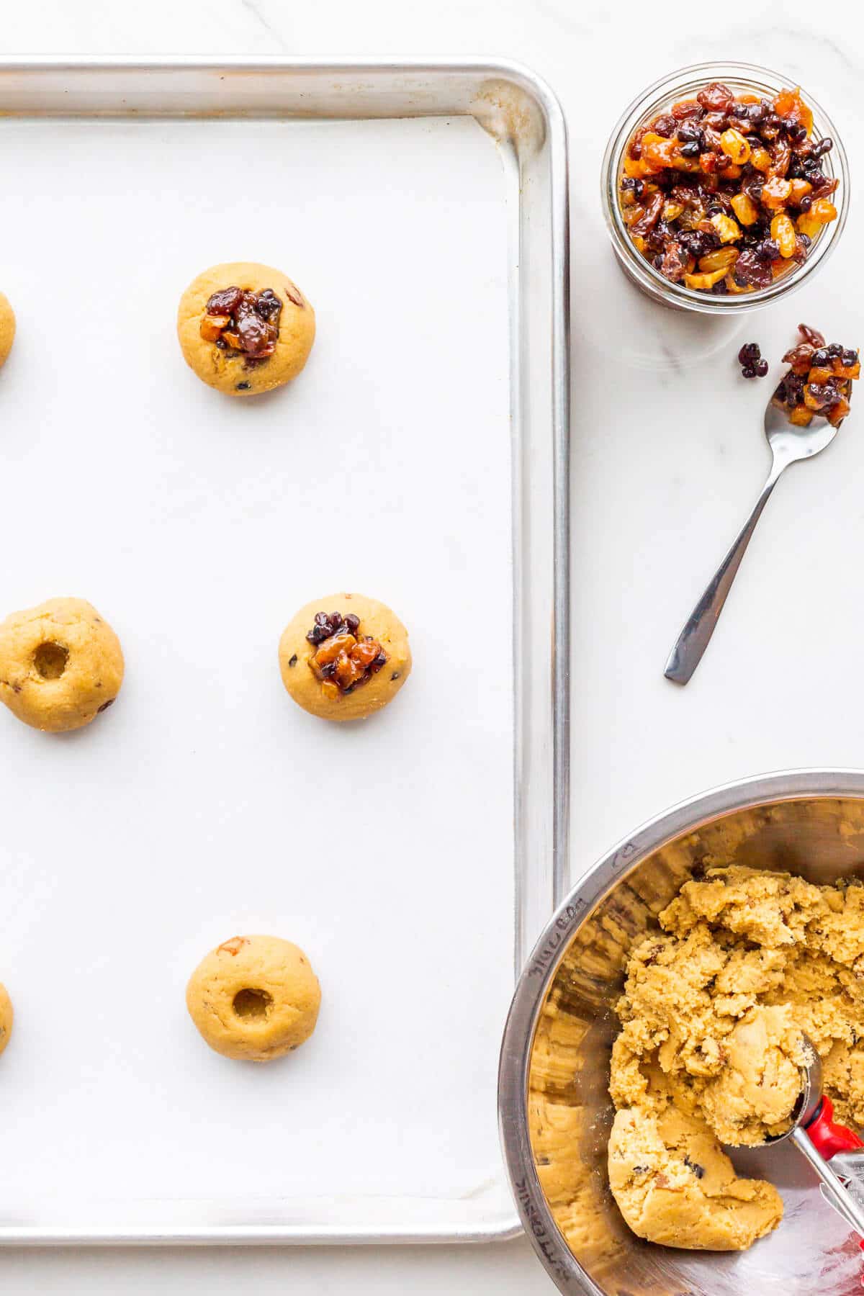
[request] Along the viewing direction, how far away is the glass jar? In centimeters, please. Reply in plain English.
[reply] 56.6 cm, roughly.
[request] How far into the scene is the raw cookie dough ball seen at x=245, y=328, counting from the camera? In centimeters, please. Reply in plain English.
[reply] Depth: 56.4 cm.
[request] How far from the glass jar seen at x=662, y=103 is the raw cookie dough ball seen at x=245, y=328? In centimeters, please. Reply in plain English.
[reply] Somewhere around 15.3 cm.
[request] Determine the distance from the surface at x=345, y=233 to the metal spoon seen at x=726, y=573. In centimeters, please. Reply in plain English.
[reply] That's roughly 17.1 cm.
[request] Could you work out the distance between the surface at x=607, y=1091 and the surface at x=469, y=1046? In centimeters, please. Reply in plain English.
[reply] Close to 5.6 cm.
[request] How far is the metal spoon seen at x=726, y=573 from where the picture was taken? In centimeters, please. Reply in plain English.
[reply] The depth is 59.1 cm.
